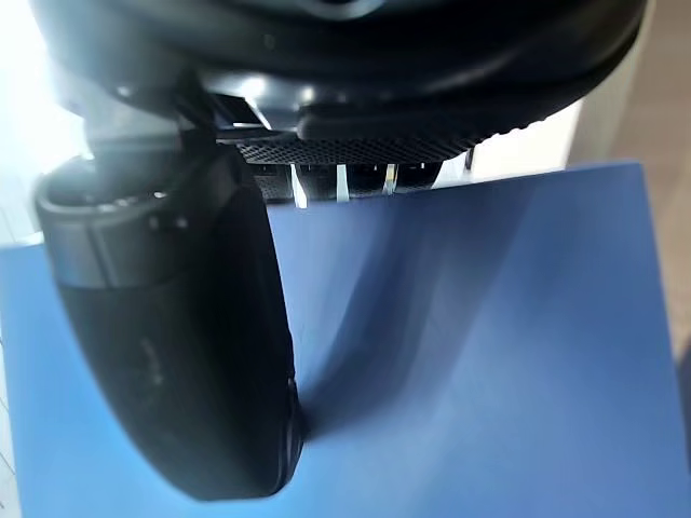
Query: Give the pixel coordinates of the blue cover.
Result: (485, 356)
